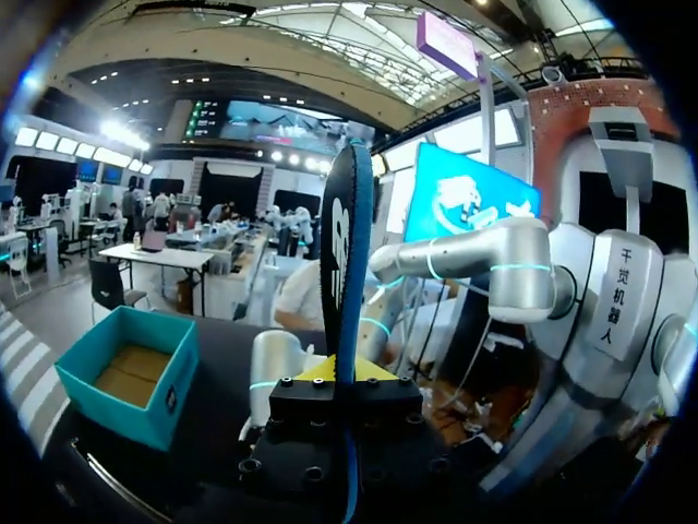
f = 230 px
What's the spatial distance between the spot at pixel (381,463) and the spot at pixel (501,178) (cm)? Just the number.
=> 165.1
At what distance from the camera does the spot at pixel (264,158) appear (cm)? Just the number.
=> 558.1
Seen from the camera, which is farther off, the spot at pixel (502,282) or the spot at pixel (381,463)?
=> spot at pixel (502,282)
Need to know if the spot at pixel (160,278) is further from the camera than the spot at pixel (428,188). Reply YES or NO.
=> YES
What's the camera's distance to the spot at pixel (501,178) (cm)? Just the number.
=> 119.1
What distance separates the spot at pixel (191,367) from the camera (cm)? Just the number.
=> 48.7
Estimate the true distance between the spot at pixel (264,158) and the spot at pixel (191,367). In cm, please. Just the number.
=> 632.6
